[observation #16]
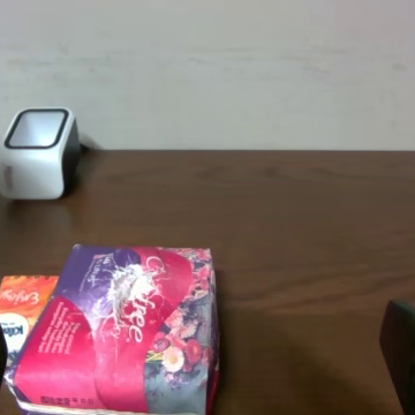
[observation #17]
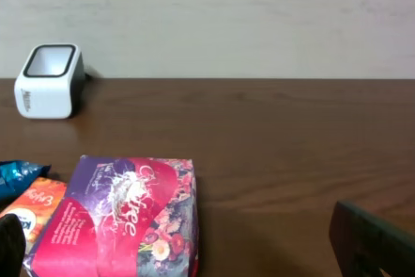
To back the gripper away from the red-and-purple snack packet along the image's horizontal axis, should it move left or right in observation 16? right
